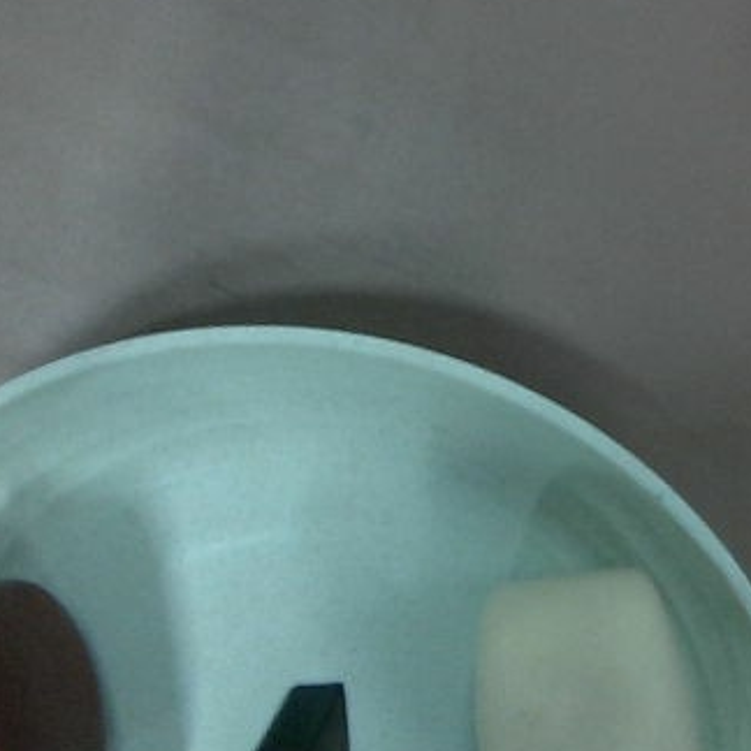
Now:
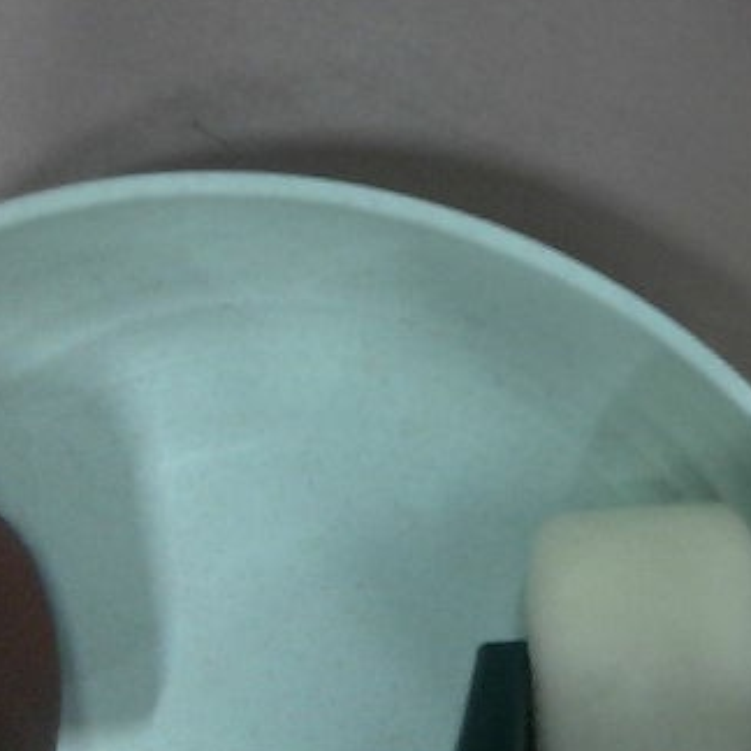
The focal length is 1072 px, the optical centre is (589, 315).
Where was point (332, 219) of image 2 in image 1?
[323, 356]
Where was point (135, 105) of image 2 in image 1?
[164, 269]
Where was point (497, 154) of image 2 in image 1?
[452, 295]
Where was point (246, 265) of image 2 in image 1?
[255, 392]
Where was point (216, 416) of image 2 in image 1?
[232, 514]
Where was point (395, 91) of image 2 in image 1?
[370, 250]
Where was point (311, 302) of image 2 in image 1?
[307, 419]
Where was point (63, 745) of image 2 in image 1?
out of view
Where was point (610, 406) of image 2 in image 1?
[549, 493]
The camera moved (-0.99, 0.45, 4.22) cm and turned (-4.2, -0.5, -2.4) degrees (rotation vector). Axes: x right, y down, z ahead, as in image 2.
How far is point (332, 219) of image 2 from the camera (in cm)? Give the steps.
Same point in image 1: (323, 356)
Lens distortion: small
Without the rotation = (323, 356) rotated by (4.2, 0.5, 2.4) degrees = (333, 266)
Shift in y = 266 - 219 = 47 px
Pixels from centre = 266 - 315 = -49 px
Depth = (focal length * move down - pixels from centre * move ahead) / shift = (1072 * 0.45 - (-49) * 4.22) / 47 = (482.4 - (-206.78)) / 47 = 689.18 / 47 = 14.7 cm
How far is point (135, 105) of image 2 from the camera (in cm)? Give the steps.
Same point in image 1: (164, 269)
Lens distortion: small
Without the rotation = (164, 269) rotated by (4.2, 0.5, 2.4) degrees = (176, 173)
Shift in y = 173 - 105 = 68 px
Pixels from centre = 173 - 315 = -142 px
Depth = (focal length * move down - pixels from centre * move ahead) / shift = (1072 * 0.45 - (-142) * 4.22) / 68 = (482.4 - (-599.24)) / 68 = 1081.64 / 68 = 15.9 cm
